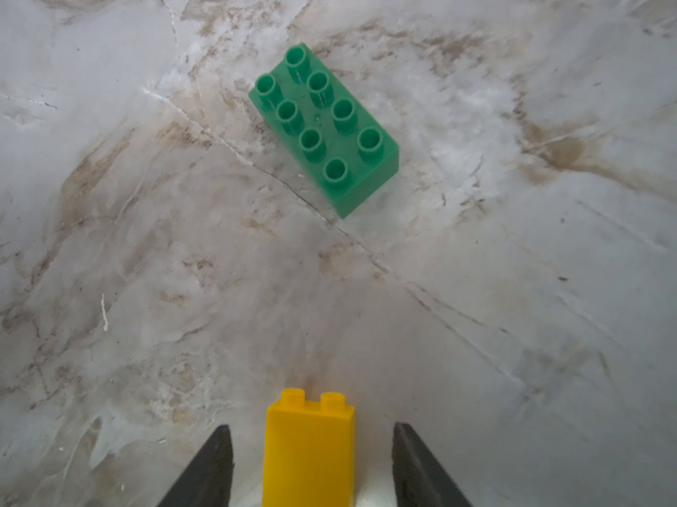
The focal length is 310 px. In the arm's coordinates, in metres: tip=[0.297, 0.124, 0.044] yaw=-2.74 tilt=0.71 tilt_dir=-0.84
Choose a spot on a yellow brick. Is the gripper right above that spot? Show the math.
Yellow brick: at (309, 470)
Where the gripper would land: (328, 426)
Offset right in the picture ≈ -0.007 m
Offset up in the picture ≈ -0.014 m
Picture right, in the arm's axes = (cos(yaw), sin(yaw)) = (cos(-2.74), sin(-2.74)) = (-0.920, -0.391)
Picture up, in the arm's axes = (-sin(yaw), cos(yaw)) = (0.391, -0.920)
Move = offset right × picture right + offset up × picture up = -0.007 × (-0.920, -0.391) + (-0.014) × (0.391, -0.920) = (0.001, 0.016) m
New position = tip + move = (0.297, 0.124) + (0.001, 0.016) = (0.298, 0.140) m
Distance to move = √(0.001² + 0.016²) = 0.016 m
Lined up (within 0.02 m)? 0.016 < 0.02, so yes
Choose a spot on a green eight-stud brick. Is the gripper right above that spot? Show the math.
Green eight-stud brick: at (326, 127)
Where the gripper would land: (328, 426)
Offset right in the picture ≈ 0.001 m
Offset up in the picture ≈ 0.105 m
Picture right, in the arm's axes = (cos(yaw), sin(yaw)) = (cos(-2.74), sin(-2.74)) = (-0.920, -0.391)
Picture up, in the arm's axes = (-sin(yaw), cos(yaw)) = (0.391, -0.920)
Move = offset right × picture right + offset up × picture up = 0.001 × (-0.920, -0.391) + 0.105 × (0.391, -0.920) = (0.040, -0.097) m
New position = tip + move = (0.297, 0.124) + (0.040, -0.097) = (0.337, 0.027) m
Distance to move = √(0.040² + (-0.097)²) = 0.105 m
Lined up (within 0.02 m)? 0.105 ≥ 0.02, so no
